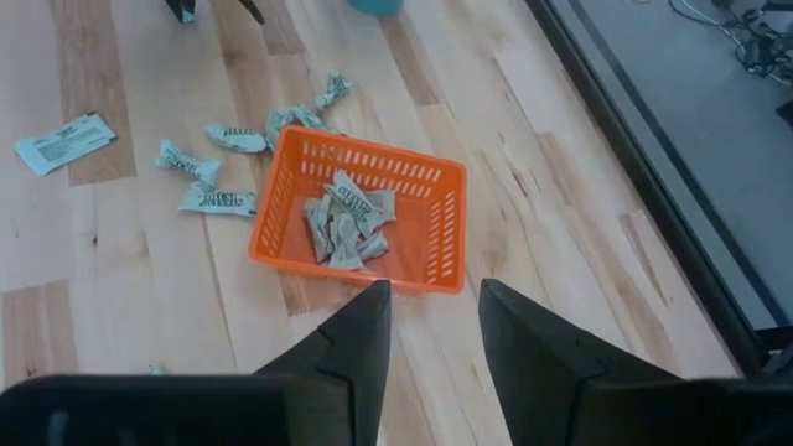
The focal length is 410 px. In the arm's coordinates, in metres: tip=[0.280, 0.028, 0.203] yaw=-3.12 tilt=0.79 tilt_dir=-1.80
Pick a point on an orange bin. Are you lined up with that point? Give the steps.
Orange bin: pixel (423, 264)
Where the gripper would land if it went straight down: (340, 361)
Offset right in the image ≈ 0.067 m
Offset up in the image ≈ 0.083 m
Image right, in the arm's axes = (cos(yaw), sin(yaw)) = (cos(-3.12), sin(-3.12)) = (-1.000, -0.022)
Image up, in the arm's axes = (-sin(yaw), cos(yaw)) = (0.022, -1.000)
Move = offset right × image right + offset up × image up = 0.067 × (-1.000, -0.022) + 0.083 × (0.022, -1.000) = (-0.065, -0.084) m
Target = tip + move = (0.280, 0.028) + (-0.065, -0.084) = (0.215, -0.056) m
Distance to move = √((-0.065)² + (-0.084)²) = 0.106 m
Lined up (within 0.02 m)? 0.106 ≥ 0.02, so no
